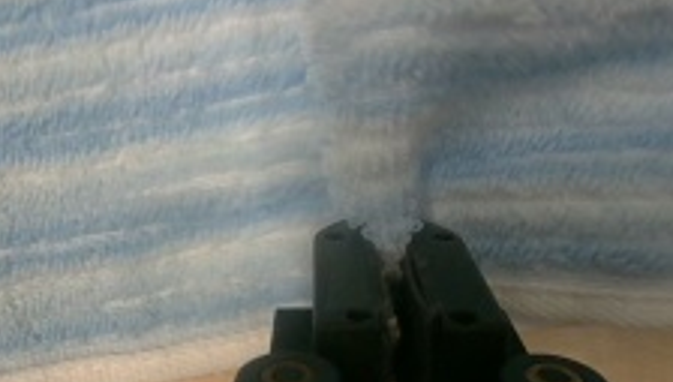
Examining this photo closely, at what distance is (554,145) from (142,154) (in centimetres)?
6.3

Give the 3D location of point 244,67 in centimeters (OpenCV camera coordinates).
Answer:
(-1.4, -1.8, 9.9)

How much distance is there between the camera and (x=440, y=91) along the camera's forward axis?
100 millimetres

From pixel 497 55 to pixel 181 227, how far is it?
55mm

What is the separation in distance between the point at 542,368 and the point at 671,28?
0.060m

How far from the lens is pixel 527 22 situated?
101 millimetres

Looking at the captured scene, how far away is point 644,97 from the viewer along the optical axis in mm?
103

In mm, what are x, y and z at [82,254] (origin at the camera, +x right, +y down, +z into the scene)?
(-40, 10, 101)

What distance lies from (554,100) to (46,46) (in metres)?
0.077

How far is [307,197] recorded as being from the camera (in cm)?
10.2

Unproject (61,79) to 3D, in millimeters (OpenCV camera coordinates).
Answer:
(-41, -16, 97)

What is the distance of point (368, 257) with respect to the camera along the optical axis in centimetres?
9.4

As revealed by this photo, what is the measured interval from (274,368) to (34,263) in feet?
0.165

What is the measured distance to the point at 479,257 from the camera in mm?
106

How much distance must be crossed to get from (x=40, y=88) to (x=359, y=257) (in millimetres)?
53

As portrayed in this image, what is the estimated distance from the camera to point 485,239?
105mm

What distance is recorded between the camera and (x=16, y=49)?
0.316 ft

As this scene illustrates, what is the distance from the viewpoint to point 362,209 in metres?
0.102
